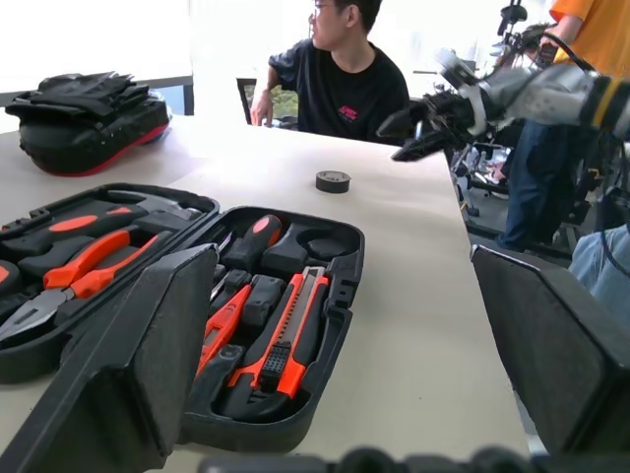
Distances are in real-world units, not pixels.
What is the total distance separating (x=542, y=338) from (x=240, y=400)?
164 mm

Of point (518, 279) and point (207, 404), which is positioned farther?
point (207, 404)

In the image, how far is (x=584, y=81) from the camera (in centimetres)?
42.4

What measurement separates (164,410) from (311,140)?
0.81 meters

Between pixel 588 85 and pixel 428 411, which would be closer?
pixel 428 411

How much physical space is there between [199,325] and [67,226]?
0.29m

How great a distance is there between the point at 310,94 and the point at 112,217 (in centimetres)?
87.2

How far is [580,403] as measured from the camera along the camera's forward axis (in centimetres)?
6.4

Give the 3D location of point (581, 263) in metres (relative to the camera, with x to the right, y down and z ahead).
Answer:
(0.779, 0.074, 1.126)

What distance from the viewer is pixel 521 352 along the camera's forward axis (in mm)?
79

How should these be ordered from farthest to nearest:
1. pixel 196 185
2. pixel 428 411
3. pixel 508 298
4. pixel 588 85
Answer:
pixel 196 185, pixel 588 85, pixel 428 411, pixel 508 298

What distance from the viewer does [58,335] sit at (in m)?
0.21

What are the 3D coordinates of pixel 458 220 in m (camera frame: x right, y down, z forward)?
(0.179, -0.023, 0.486)

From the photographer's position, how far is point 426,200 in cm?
54.6

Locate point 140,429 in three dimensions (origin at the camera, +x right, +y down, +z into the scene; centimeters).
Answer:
(-3.0, 3.3, 6.6)

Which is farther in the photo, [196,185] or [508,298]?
[196,185]

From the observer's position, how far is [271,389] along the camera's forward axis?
0.21 meters

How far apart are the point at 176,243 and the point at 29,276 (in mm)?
102

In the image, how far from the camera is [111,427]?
0.202 feet

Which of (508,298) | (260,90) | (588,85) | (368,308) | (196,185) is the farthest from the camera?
(260,90)

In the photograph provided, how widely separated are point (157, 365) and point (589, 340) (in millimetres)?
71

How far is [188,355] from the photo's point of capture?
82 millimetres

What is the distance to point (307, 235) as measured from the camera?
37.5 cm
